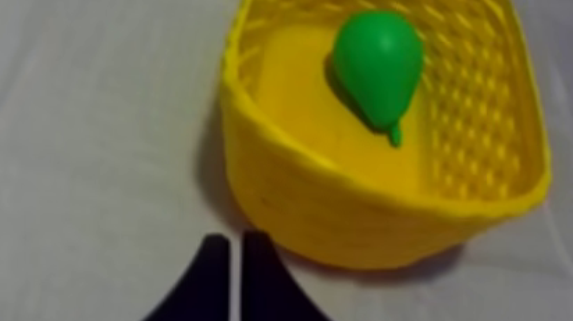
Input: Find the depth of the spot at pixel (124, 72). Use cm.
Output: That's 32.9 cm.
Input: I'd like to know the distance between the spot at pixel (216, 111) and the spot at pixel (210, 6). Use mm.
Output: 97 mm
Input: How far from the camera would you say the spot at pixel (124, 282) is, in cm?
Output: Roughly 26.1 cm from the viewpoint.
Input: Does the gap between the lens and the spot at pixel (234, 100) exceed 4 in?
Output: Yep.
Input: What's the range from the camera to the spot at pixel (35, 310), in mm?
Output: 236 mm from the camera.
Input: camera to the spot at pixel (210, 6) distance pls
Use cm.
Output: Estimated at 38.5 cm.
